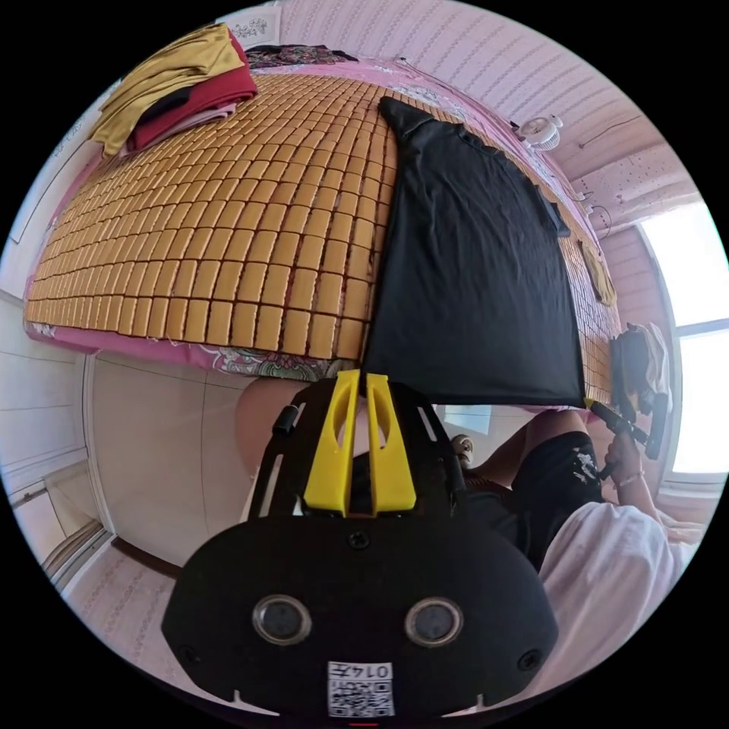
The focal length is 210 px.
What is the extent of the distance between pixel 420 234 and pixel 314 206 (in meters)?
0.15

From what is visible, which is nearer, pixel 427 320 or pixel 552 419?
pixel 427 320

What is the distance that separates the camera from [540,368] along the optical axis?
33.6cm

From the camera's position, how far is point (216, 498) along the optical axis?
2.235 feet

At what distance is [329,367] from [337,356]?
18 millimetres

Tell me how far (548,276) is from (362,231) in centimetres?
47.8

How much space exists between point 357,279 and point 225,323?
156mm

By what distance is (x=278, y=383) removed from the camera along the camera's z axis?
256mm

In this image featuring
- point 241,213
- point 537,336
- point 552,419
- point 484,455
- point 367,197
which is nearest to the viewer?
point 241,213

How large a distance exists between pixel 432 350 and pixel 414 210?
0.21 m

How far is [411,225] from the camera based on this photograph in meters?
0.26

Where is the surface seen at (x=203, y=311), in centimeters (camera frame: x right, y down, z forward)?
(-17.7, -6.7, 18.7)

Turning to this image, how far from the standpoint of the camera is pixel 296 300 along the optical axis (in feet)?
0.71

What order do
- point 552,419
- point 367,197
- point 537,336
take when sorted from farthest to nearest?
point 552,419 → point 537,336 → point 367,197

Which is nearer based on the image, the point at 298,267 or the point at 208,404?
the point at 298,267

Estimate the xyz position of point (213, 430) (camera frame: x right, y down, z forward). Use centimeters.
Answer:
(-61.4, 23.2, 70.9)

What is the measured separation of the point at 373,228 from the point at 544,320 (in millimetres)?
393

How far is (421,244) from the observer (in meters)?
0.26

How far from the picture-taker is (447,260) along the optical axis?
0.900 ft

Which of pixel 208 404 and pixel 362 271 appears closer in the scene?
pixel 362 271

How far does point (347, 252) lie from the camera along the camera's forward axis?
23.6 centimetres

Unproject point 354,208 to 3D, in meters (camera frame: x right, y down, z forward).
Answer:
(-0.017, -0.223, 0.240)

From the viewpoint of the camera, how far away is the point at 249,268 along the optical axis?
20.1cm
